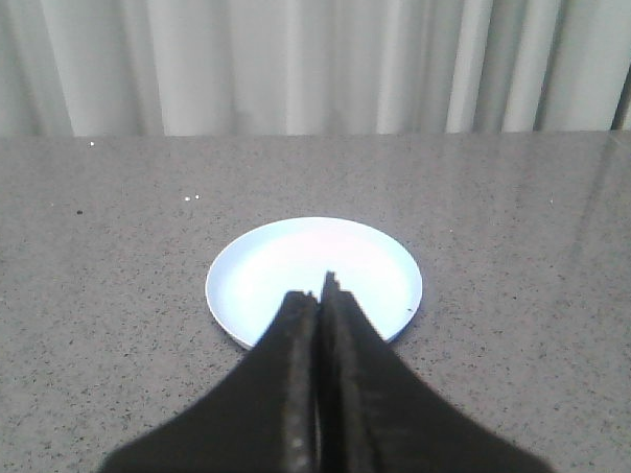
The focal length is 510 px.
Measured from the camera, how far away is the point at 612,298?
0.442 m

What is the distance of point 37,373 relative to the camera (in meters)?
0.386

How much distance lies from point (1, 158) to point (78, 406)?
462 millimetres

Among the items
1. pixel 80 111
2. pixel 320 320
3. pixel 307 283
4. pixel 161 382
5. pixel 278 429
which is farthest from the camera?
pixel 80 111

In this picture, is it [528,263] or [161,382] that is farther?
[528,263]

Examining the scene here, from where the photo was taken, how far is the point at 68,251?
1.675 ft

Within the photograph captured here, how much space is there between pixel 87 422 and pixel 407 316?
239mm

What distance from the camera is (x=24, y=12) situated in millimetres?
653

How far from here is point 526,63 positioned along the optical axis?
0.697m

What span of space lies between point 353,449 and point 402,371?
1.7cm

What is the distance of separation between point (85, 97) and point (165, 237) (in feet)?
0.993

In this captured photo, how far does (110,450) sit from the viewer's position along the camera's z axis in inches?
13.20

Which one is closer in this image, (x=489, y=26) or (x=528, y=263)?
(x=528, y=263)

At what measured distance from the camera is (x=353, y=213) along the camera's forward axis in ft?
1.844

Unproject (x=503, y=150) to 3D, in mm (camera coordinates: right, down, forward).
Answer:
(253, -116, 686)

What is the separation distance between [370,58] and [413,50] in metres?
0.058

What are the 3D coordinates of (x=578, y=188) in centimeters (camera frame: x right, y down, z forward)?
(30.8, -5.7, 59.9)

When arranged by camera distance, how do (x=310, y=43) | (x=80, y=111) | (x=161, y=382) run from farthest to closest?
(x=80, y=111) → (x=310, y=43) → (x=161, y=382)

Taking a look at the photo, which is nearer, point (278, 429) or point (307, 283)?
point (278, 429)

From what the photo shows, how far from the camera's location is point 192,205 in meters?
0.579

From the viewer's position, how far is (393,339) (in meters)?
0.410

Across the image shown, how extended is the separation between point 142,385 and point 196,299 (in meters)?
0.094

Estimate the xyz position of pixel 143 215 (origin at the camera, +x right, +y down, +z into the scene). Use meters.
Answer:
(-0.187, -0.023, 0.562)
